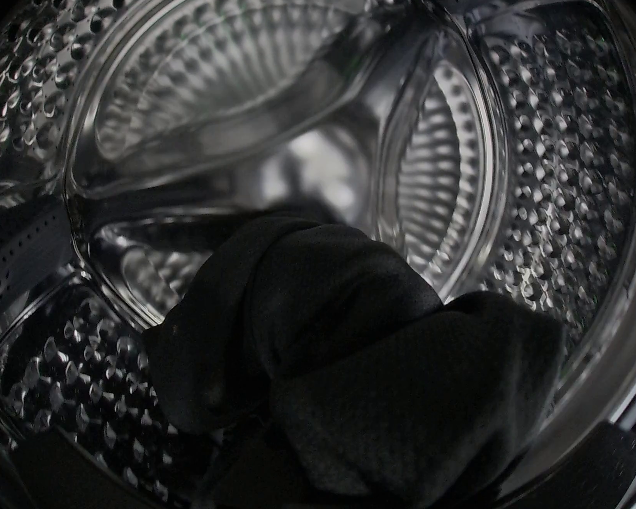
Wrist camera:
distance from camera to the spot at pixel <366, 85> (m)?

About 0.12 metres

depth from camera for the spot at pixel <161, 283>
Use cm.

About 17 centimetres

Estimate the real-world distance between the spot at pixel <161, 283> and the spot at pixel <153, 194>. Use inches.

About 3 inches

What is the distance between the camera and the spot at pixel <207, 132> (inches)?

About 5 inches

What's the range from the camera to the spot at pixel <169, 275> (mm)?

About 172 millimetres

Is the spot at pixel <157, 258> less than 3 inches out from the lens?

Nope

